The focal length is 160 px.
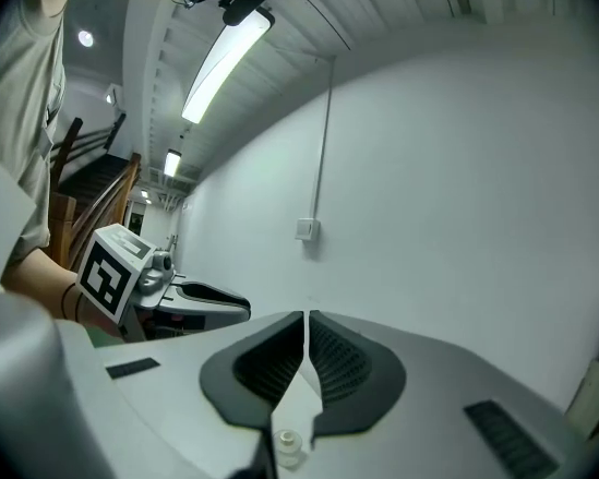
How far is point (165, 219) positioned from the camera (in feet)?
15.468

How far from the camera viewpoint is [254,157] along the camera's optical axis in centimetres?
117.3

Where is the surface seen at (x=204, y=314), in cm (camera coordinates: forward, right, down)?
(15.0, -9.7, 7.8)

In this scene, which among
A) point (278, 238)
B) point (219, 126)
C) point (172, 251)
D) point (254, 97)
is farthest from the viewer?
point (172, 251)

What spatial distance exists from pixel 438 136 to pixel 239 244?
1145 millimetres

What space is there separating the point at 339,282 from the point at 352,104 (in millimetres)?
782

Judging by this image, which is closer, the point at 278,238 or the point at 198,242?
the point at 278,238

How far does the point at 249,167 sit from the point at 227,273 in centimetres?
81.8

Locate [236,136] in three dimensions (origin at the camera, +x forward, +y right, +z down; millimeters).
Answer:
(1688, -757, -1203)

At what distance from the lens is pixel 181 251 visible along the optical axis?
2611mm

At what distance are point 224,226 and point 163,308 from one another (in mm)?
1305

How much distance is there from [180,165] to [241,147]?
2.307m

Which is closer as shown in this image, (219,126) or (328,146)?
(328,146)

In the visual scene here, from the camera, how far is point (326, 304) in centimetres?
56.2

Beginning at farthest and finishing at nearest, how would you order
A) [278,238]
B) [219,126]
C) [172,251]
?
[172,251] → [219,126] → [278,238]

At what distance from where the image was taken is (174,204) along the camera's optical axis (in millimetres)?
4345

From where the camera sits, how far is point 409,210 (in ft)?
1.377

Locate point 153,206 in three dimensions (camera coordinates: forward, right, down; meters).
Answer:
(4.457, -4.909, -1.032)

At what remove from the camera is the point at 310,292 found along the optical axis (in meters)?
0.618

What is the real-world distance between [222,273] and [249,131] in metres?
1.344

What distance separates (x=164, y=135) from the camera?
1.786 m

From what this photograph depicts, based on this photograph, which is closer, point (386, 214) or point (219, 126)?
point (386, 214)

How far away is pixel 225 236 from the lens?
4.151 feet
